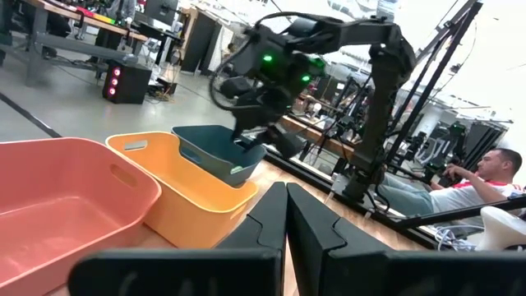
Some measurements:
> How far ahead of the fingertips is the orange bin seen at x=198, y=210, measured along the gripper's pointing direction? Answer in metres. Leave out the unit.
0.162
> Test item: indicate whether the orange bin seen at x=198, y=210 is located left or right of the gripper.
left
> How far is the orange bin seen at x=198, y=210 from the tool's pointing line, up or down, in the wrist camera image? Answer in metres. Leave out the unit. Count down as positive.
+0.110
